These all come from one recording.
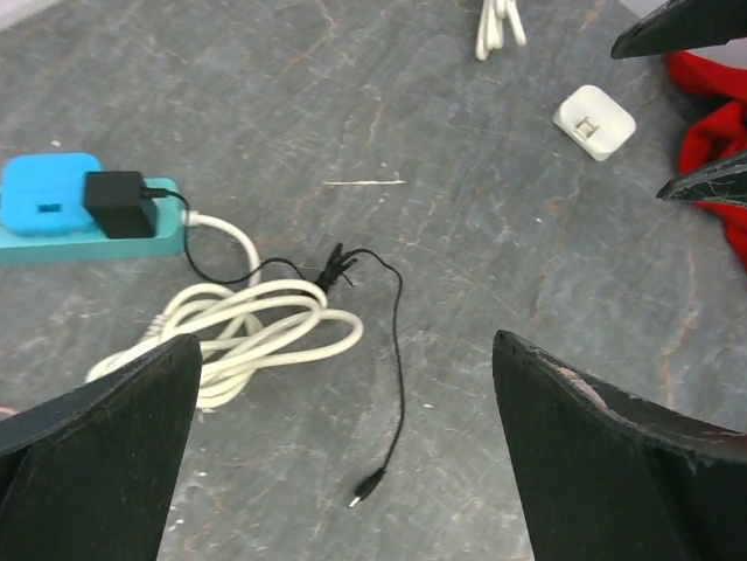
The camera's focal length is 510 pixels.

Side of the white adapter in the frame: right.
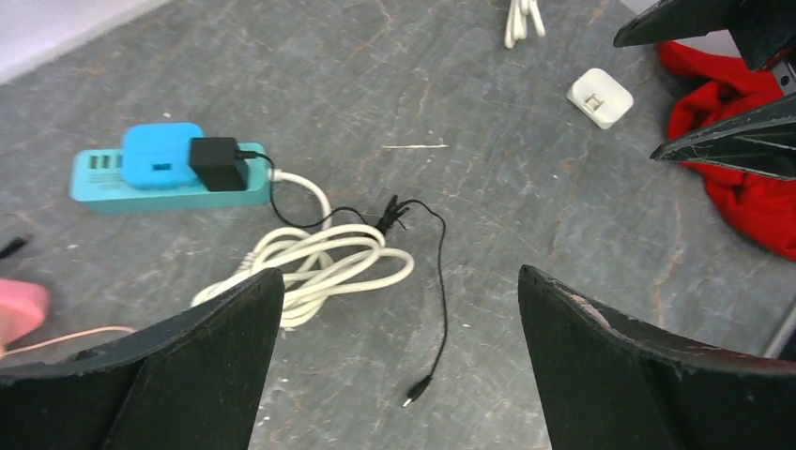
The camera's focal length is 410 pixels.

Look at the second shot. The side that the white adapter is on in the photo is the right.
